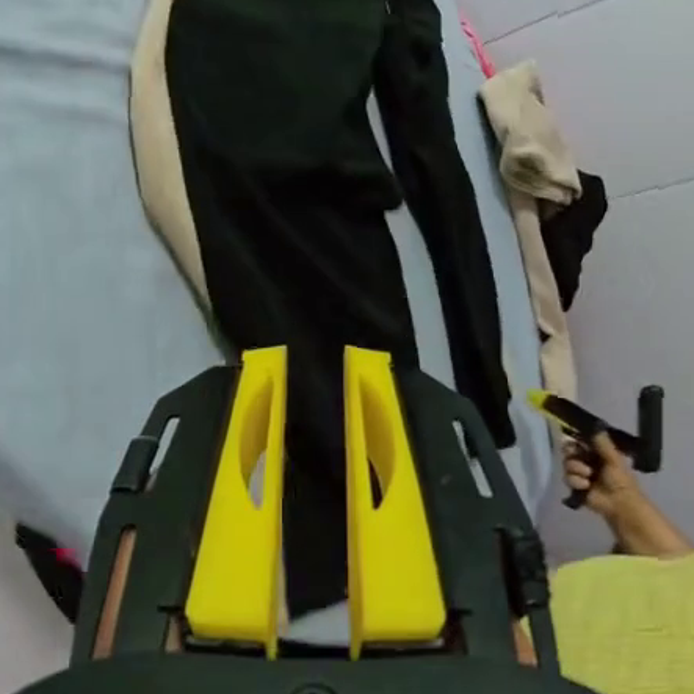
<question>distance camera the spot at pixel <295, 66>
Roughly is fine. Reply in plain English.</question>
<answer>Its depth is about 267 millimetres.</answer>
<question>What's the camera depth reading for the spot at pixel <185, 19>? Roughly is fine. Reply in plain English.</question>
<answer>213 millimetres.</answer>
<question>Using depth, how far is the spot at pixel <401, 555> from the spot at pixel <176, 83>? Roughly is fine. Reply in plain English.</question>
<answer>Close to 249 millimetres.</answer>
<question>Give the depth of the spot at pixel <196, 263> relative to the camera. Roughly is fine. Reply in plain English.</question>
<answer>The spot at pixel <196, 263> sits about 211 millimetres away.</answer>
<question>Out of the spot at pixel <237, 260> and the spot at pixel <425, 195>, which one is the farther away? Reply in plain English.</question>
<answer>The spot at pixel <425, 195> is deeper.</answer>
